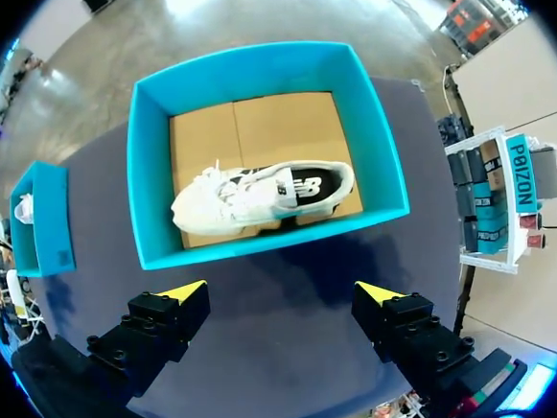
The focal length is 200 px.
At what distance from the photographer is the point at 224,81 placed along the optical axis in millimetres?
303

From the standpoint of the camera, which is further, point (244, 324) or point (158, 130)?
point (244, 324)

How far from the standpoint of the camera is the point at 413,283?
0.38 metres

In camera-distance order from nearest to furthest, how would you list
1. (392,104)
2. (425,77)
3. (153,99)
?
(153,99) < (392,104) < (425,77)

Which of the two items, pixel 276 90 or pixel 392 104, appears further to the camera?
pixel 392 104

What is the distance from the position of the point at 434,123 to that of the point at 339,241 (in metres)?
0.44

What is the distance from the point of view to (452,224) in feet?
1.28

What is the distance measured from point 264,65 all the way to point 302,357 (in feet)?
1.91

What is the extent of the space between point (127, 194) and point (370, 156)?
493 millimetres

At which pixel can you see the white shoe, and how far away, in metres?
[260, 197], 0.264 metres

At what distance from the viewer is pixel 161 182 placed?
1.017 ft

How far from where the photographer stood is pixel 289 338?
35.7 centimetres

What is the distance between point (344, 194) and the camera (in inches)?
10.24

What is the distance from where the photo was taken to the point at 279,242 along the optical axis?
227 mm

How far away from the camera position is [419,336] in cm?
5.1

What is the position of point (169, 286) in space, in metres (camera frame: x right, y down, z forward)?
(-0.226, 0.158, 0.351)

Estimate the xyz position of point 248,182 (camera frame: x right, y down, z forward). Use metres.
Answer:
(-0.041, -0.036, 0.273)

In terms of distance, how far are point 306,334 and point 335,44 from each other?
1.797ft
